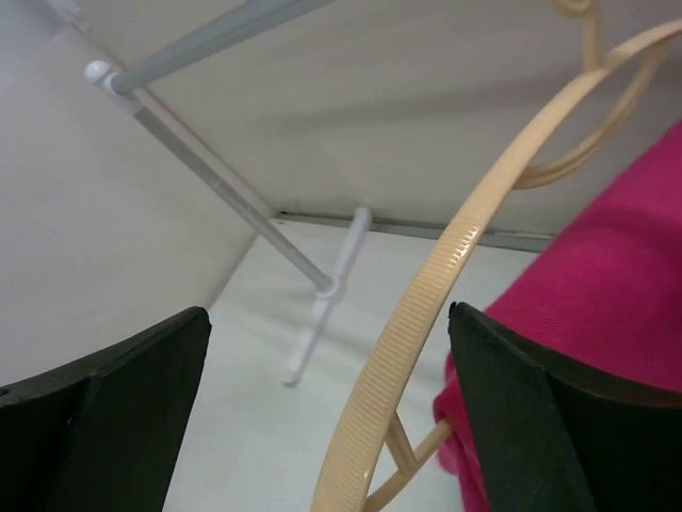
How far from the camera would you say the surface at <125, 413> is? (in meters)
Roughly 0.093 m.
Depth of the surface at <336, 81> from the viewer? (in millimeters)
Roughly 573 mm.
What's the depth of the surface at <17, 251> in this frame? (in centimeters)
Roughly 75.1 cm.
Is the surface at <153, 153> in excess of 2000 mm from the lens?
No.
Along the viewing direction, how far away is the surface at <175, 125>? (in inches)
Roughly 35.7 in.
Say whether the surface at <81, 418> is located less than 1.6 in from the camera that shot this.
No.
